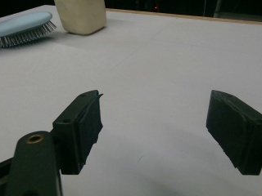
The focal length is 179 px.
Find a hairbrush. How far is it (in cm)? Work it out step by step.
Pixel: (19, 26)
Edges: (14, 18), (21, 43)
Size in pixels = sqrt((21 - 14)^2 + (43 - 18)^2) = 26 px
Physical size: about 4.7 cm
Depth = focal length * physical size / size in pixels = 179 * 4.7 / 26 = 32.4 cm
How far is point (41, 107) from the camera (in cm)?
20.2
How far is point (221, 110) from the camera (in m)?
0.087
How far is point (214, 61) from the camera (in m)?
0.263
